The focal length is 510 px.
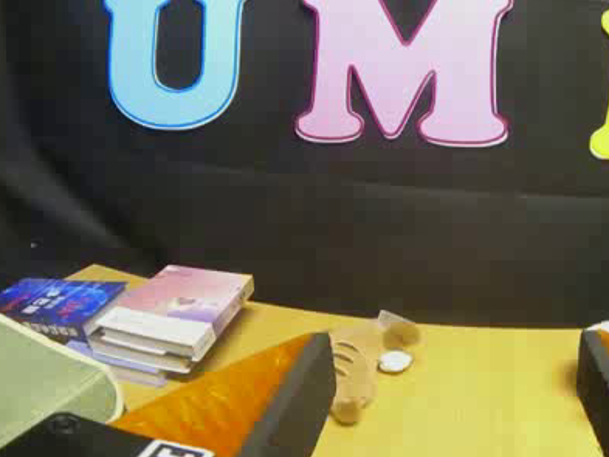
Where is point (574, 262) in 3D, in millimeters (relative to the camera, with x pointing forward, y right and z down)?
(826, 475, 87)

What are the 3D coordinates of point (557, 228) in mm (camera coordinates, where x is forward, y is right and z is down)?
(813, 435, 12)

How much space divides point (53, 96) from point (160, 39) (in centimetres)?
33.0

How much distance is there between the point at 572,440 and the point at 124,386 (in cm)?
58.0

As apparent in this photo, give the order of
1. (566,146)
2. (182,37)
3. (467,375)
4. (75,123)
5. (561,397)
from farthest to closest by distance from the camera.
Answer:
1. (75,123)
2. (182,37)
3. (566,146)
4. (467,375)
5. (561,397)

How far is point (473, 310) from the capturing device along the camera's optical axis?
2.963ft

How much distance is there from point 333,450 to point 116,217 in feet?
2.42

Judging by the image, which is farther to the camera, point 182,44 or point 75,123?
point 75,123

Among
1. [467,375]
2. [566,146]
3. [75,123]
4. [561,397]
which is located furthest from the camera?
[75,123]

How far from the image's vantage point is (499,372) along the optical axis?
663 millimetres

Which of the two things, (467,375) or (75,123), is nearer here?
(467,375)

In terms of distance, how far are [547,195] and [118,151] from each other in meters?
0.84

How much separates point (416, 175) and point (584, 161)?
297mm

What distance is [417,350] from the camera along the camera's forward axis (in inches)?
29.76

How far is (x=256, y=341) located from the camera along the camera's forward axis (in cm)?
79.8

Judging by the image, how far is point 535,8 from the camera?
697 millimetres

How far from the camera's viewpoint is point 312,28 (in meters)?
0.81

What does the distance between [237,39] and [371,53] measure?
24.7 centimetres

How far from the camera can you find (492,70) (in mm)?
751

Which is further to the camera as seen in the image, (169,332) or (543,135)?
(543,135)

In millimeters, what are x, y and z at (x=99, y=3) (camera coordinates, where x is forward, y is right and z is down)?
(911, -466, -487)

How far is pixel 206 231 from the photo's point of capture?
998 mm

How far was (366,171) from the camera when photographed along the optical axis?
865 millimetres
